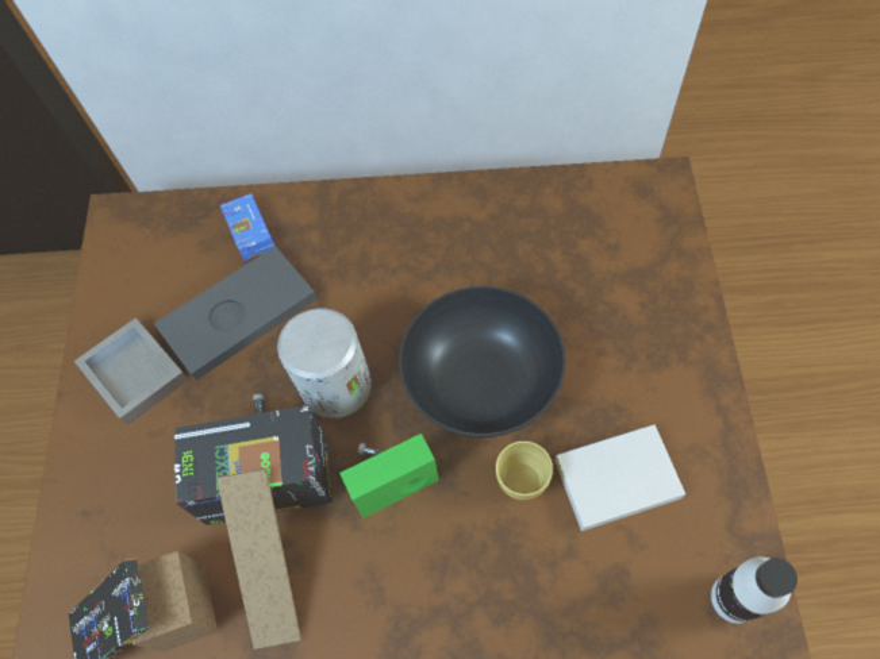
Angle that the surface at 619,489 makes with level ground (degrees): 0
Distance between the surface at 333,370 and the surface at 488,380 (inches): 7.1
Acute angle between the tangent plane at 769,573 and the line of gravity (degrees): 90
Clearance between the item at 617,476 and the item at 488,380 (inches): 1.7
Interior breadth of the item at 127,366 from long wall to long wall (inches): 2.4
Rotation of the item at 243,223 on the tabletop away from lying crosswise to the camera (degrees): 65
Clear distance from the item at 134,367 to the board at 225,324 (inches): 0.2
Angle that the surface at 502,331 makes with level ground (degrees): 41
